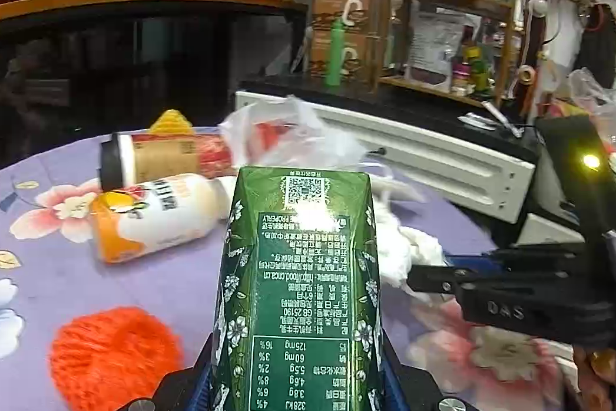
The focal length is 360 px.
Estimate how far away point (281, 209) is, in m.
0.111
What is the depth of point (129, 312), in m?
0.185
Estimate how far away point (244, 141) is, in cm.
30.0
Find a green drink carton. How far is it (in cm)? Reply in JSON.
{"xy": [297, 353], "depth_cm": 9.0}
